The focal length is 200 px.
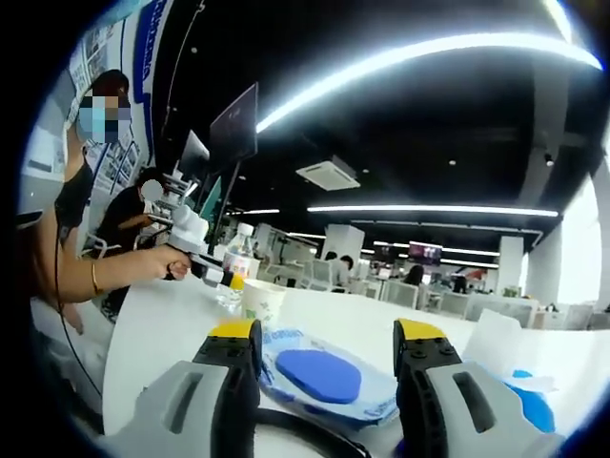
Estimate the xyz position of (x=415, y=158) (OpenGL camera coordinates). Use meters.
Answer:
(1.457, 1.178, -2.854)

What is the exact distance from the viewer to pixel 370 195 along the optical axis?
4402 millimetres

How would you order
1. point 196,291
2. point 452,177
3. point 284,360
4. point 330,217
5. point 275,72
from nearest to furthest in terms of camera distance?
point 284,360, point 196,291, point 275,72, point 452,177, point 330,217

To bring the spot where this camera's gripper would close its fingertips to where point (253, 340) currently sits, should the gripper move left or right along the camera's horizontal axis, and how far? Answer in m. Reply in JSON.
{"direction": "left", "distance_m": 0.046}

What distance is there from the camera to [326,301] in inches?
31.69

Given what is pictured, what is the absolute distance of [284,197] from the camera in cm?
548.2

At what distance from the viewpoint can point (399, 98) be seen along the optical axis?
74.38 inches

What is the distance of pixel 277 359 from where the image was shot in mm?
212

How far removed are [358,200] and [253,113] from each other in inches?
165.42

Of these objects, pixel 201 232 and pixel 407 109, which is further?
pixel 407 109

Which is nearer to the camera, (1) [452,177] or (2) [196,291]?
(2) [196,291]

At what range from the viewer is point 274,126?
9.795ft

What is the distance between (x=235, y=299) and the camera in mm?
350

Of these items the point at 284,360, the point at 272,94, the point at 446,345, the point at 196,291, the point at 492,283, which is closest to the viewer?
the point at 446,345

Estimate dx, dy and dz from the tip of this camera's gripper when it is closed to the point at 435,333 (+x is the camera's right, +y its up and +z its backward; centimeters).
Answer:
(4.3, 0.6, 4.9)

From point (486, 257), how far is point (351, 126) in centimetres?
451.6

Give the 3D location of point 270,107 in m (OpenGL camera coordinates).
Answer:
(-0.795, 1.845, -2.493)

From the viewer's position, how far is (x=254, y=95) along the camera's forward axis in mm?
728

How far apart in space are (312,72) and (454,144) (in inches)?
82.70

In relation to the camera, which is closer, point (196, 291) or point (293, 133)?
point (196, 291)

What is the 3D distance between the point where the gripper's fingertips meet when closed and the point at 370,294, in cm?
363.4

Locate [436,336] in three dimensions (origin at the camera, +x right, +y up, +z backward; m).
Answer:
(0.053, -0.049, -0.076)

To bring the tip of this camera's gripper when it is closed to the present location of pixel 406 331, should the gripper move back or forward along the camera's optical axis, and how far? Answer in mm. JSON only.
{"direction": "back", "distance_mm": 42}

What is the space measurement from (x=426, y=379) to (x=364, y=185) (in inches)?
167.30

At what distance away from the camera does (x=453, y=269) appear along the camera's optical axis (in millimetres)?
4499

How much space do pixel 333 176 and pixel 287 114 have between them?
157.4 centimetres

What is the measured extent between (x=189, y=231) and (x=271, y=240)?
4891 mm
